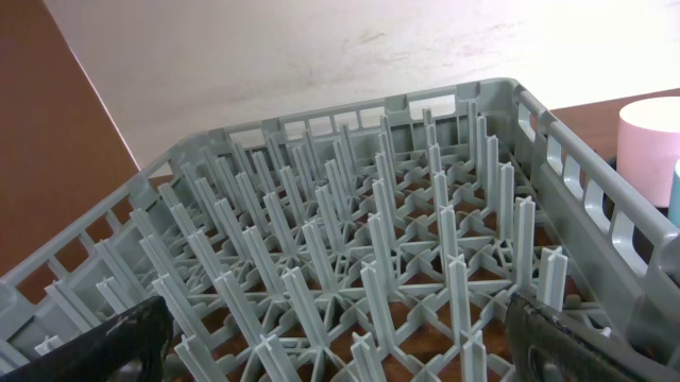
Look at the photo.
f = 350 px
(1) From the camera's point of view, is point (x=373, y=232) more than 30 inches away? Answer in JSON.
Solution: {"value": false}
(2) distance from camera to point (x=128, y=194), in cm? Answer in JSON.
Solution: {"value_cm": 42.9}
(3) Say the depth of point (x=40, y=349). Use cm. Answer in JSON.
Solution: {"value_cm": 30.5}
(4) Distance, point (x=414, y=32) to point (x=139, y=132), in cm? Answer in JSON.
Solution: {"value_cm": 55.0}
